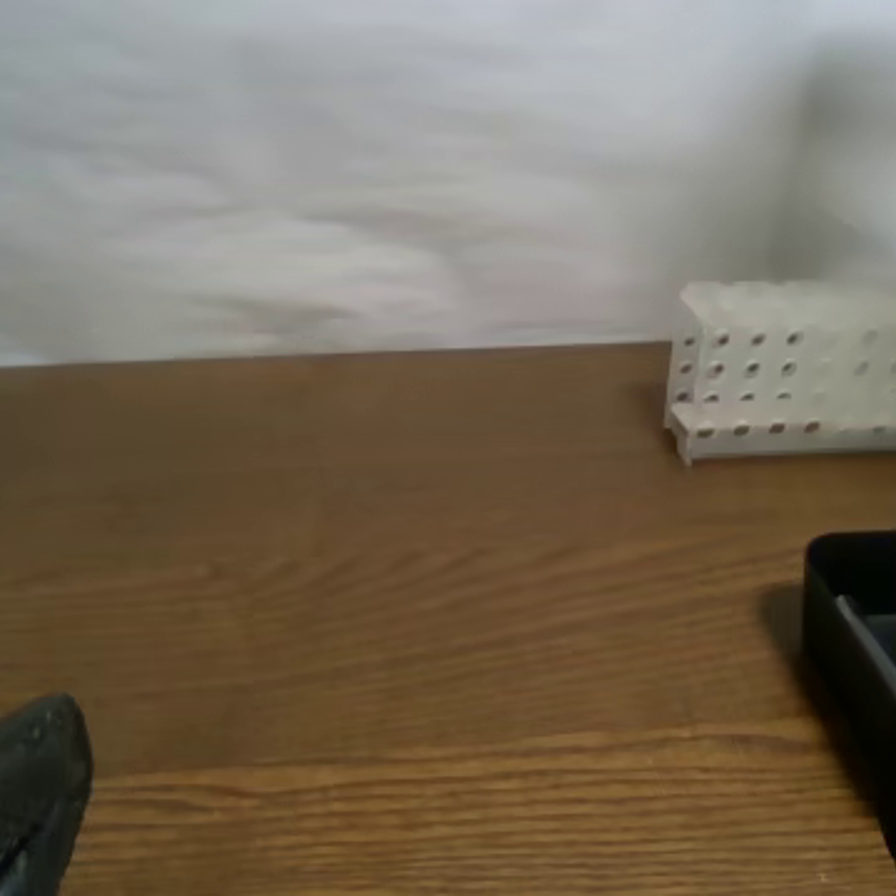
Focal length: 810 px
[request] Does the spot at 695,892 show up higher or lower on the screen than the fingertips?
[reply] lower
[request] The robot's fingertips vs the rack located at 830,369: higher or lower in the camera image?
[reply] lower
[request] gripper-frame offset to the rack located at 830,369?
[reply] right by 0.183 m / down by 0.095 m / forward by 0.384 m
